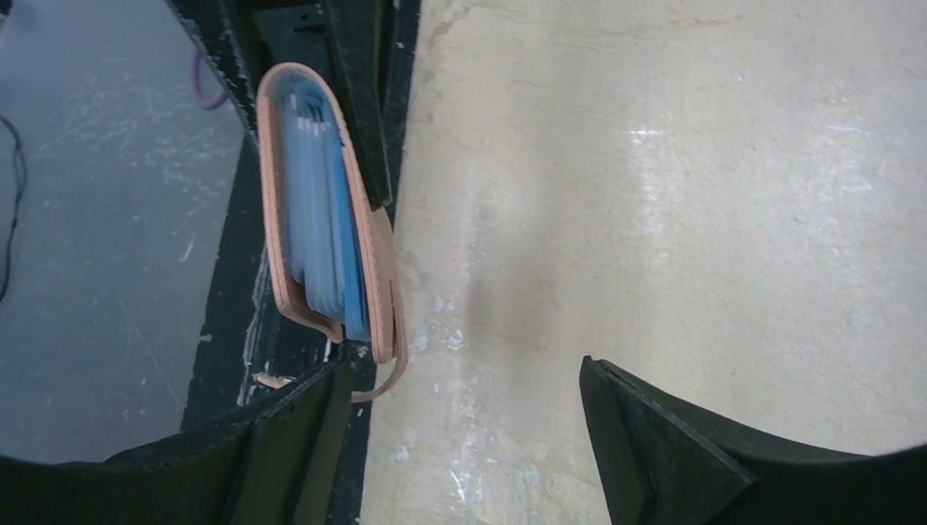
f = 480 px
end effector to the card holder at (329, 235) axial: 14 millimeters
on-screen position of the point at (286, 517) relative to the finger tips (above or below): below
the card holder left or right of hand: left
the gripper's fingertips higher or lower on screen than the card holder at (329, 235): lower
